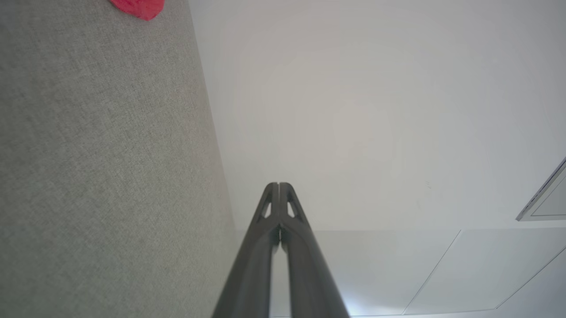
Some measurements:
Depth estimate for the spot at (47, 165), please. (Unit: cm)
Estimated at 11.8 cm.

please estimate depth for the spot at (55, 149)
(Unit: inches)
The depth is 4.8 in.

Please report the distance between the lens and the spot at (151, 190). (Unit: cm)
Maybe 20.9 cm.

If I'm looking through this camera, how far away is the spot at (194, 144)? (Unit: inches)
The spot at (194, 144) sits about 12.0 in away.

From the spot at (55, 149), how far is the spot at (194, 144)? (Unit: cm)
Just about 18.3 cm.

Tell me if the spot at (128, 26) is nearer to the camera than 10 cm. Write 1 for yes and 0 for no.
0

